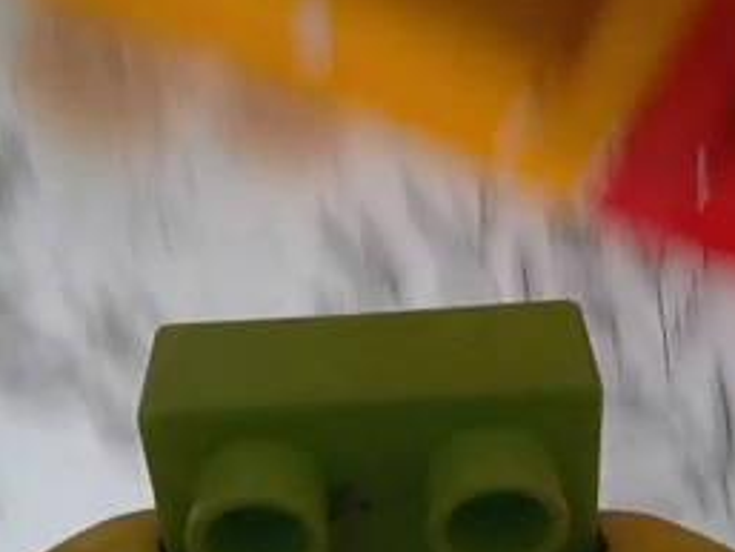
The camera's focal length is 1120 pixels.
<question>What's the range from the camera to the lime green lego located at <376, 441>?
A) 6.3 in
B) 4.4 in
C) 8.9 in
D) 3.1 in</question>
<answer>D</answer>
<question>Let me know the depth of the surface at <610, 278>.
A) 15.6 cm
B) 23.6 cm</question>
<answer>B</answer>
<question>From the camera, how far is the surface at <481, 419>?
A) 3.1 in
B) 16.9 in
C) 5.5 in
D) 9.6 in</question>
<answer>A</answer>
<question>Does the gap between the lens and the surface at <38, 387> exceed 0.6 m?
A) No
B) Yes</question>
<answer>A</answer>
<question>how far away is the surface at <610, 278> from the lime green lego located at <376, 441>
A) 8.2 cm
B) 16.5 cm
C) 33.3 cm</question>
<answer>B</answer>
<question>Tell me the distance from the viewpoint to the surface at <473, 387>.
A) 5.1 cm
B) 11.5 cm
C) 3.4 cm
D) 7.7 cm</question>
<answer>D</answer>
